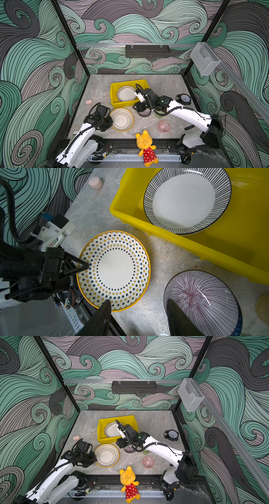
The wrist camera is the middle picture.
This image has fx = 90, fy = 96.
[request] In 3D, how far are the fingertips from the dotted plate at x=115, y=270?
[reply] 210 millimeters away.
